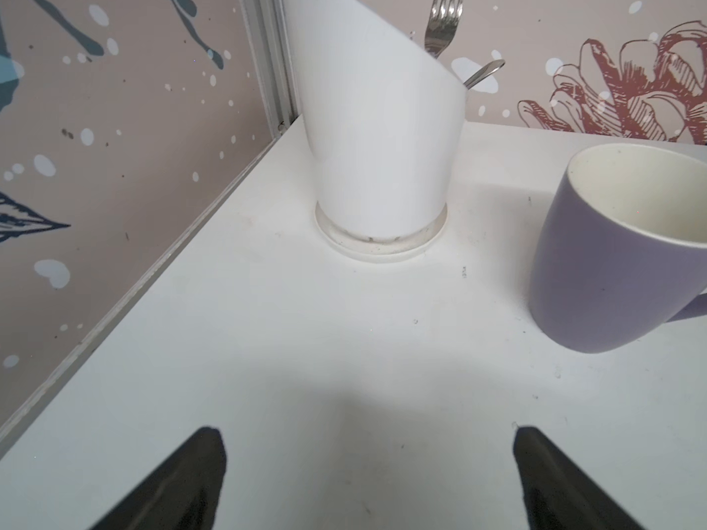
[request] Of point (537, 118) and point (609, 173), which one is farther from the camera?
[reply] point (537, 118)
[request] Let me know the depth of point (291, 476). Give it in centimetres.
[reply] 18.0 cm
[request] Could you estimate how far point (478, 368) is from the camera? Give it in centimetres.
[reply] 20.9 cm
[request] What is the distance between the camera and point (464, 514)? Give it in centimetres.
[reply] 16.3 cm
[request] Please tell me the depth of point (553, 105) as seen from the camera. Give it in centimetres.
[reply] 38.4 cm
[request] Does point (127, 261) fall at a range of less than 60 cm from the camera? Reply YES or NO.
[reply] YES
